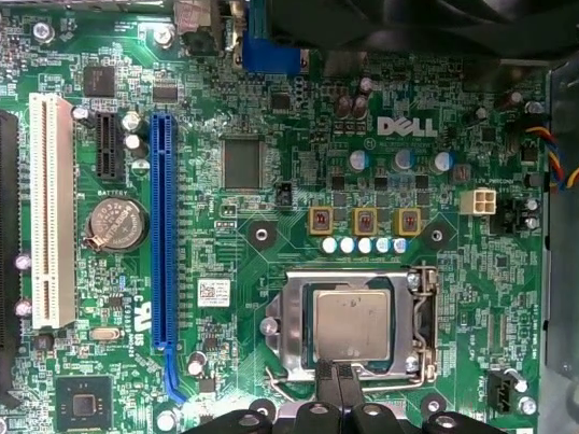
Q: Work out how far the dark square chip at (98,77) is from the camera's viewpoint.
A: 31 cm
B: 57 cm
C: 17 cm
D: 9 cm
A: C
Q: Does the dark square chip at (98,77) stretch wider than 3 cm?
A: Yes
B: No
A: B
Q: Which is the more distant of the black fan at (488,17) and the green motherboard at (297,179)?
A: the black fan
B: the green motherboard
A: B
